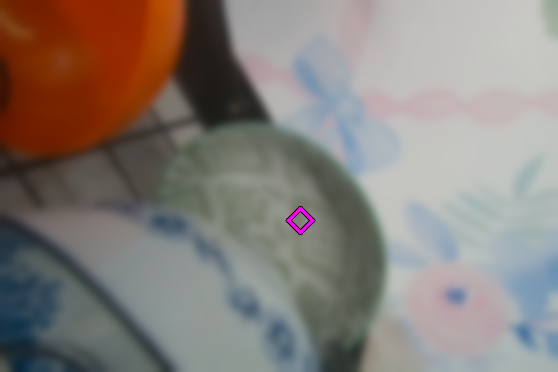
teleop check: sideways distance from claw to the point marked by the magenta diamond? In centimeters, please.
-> 0.5 cm left
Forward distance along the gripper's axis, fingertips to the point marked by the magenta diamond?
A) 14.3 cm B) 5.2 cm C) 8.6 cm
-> C) 8.6 cm
